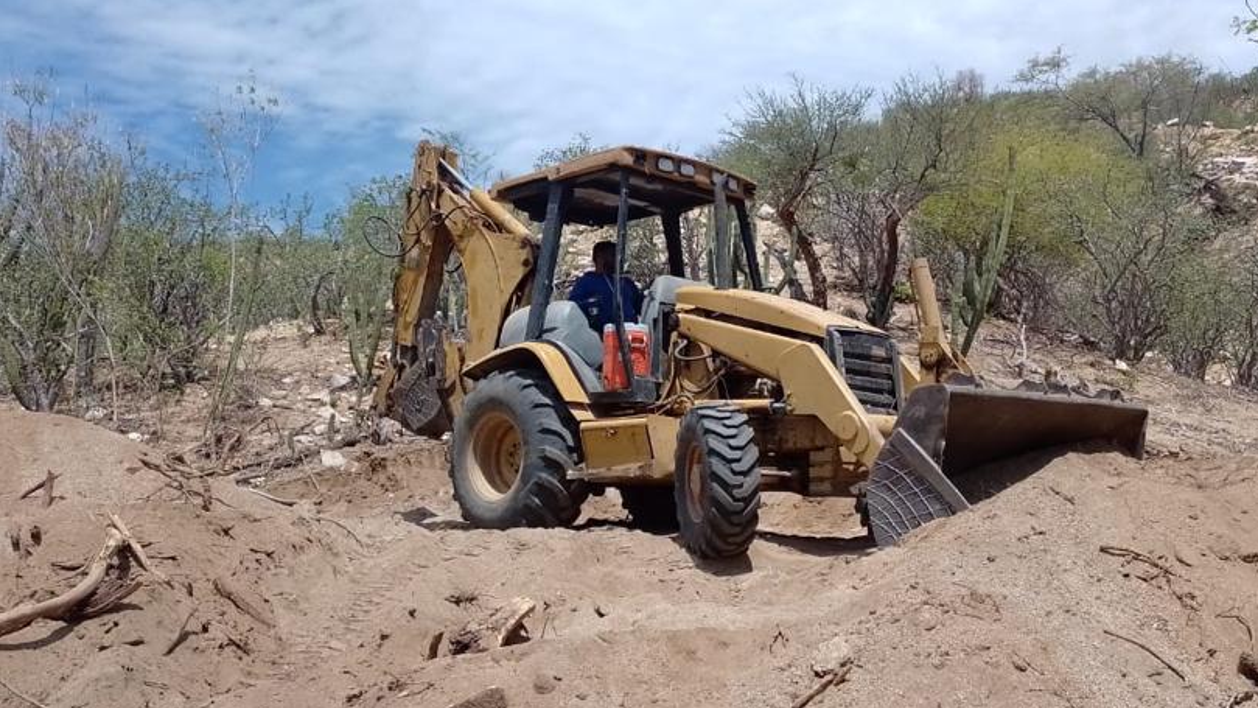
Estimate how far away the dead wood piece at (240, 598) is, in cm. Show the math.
Edge pixels: (212, 578), (276, 625)
Physical size ≈ 36.6 cm
Apparent size = √((276 − 212)² + (625 − 578)²) = 79 px
Focal length ≈ 1140 px
Distance from the camera = focal length × physical size ÷ apparent size = 1140 × 36.6 ÷ 79 = 528.2 cm
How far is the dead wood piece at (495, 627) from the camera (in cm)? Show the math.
Edge pixels: (441, 653), (538, 605)
Physical size ≈ 44.4 cm
Apparent size = √((538 − 441)² + (653 − 605)²) = 108 px
Distance from the camera = focal length × physical size ÷ apparent size = 1140 × 44.4 ÷ 108 = 468.7 cm
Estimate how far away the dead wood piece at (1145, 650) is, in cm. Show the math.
Edge pixels: (1106, 628), (1189, 679)
Physical size ≈ 32.1 cm
Apparent size = √((1189 − 1106)² + (679 − 628)²) = 97 px
Distance from the camera = focal length × physical size ÷ apparent size = 1140 × 32.1 ÷ 97 = 377.3 cm
